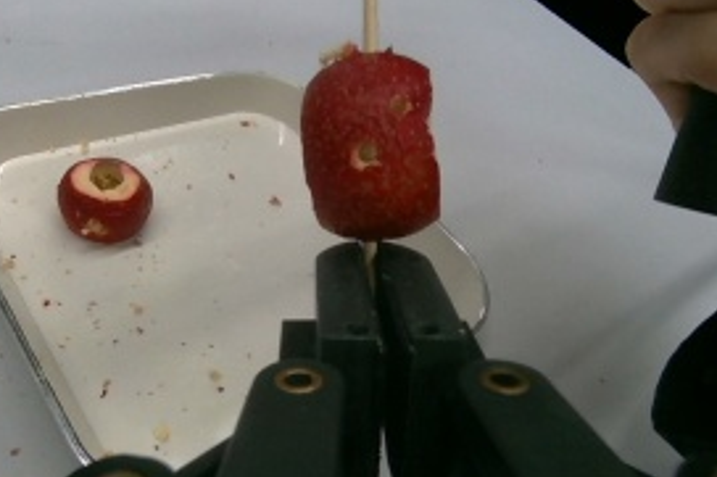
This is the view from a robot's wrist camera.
Tell me whether the tray at (146, 317) needs to go down or up in the image to reach the fruit at (104, 193). Answer: Up.
In terms of width, is the fruit at (104, 193) larger than 0.6 in? Write 1 for yes and 0 for no. Answer: 1
what sideways direction should the fruit at (104, 193) move in to be centred in the image horizontally? Answer: Right.
Which direction must the tray at (146, 317) be moved, horizontally, to be centred in the photograph? Answer: Right.
